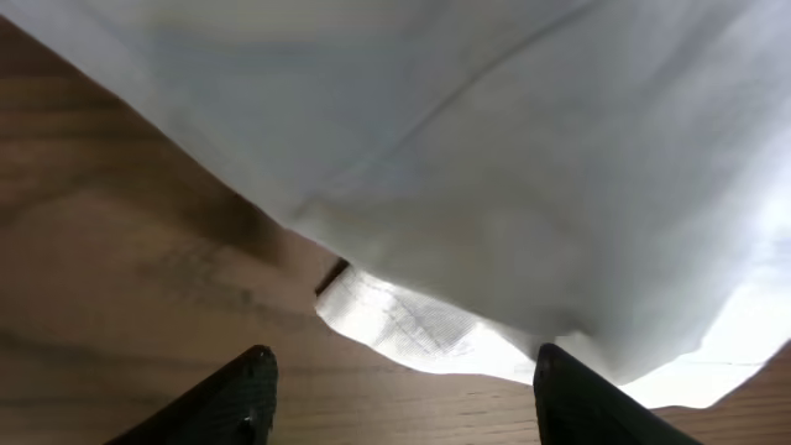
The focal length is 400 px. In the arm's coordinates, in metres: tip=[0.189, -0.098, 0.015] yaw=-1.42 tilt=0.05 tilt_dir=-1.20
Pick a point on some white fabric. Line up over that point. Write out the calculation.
White fabric: pixel (523, 148)
Where the gripper would land: (391, 295)
Gap right in the image ≈ 0.034 m
Gap up in the image ≈ 0.044 m
Image right, in the arm's axes = (cos(yaw), sin(yaw)) = (cos(-1.42), sin(-1.42)) = (0.150, -0.989)
Image up, in the arm's axes = (-sin(yaw), cos(yaw)) = (0.989, 0.150)
Move = gap right × image right + gap up × image up = 0.034 × (0.150, -0.989) + 0.044 × (0.989, 0.150) = (0.049, -0.027) m
Goal = tip + move = (0.189, -0.098) + (0.049, -0.027) = (0.238, -0.125) m
Distance to move = √(0.049² + (-0.027)²) = 0.056 m
Lined up before the move (within 0.02 m)? 0.056 ≥ 0.02, so no
